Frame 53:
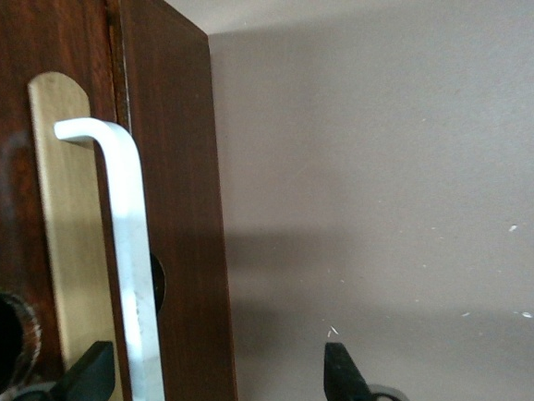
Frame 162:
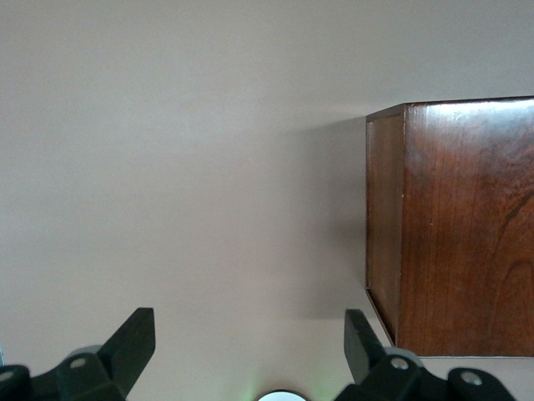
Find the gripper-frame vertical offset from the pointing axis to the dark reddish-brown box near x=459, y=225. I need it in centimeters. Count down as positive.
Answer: -1.3
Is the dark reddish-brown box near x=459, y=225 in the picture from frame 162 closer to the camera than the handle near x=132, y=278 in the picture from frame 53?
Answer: nope
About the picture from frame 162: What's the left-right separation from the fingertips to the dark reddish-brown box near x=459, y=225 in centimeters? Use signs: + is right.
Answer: 25.1
